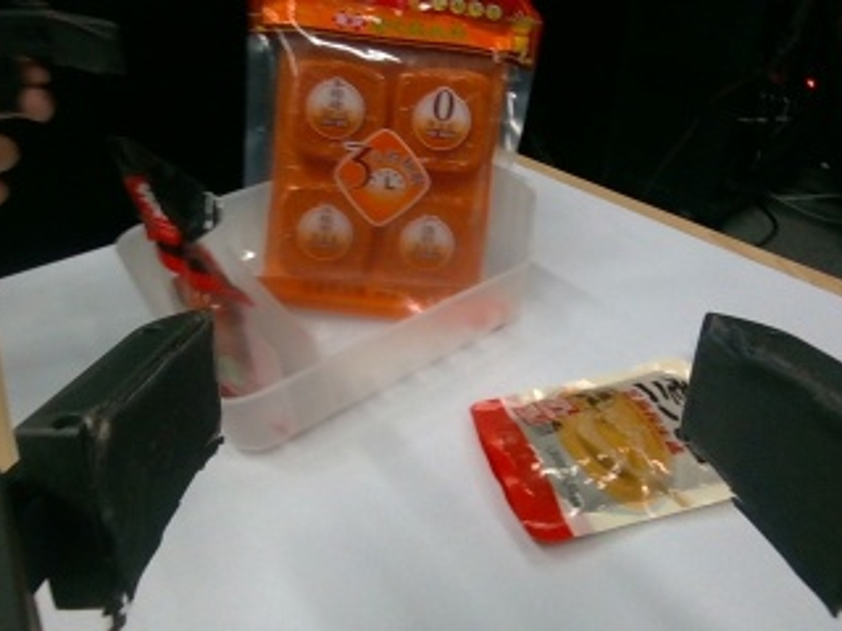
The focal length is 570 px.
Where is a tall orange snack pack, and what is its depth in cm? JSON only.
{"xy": [388, 80], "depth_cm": 35.9}
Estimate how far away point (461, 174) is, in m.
0.375
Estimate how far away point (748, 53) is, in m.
1.275
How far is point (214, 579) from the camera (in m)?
0.261
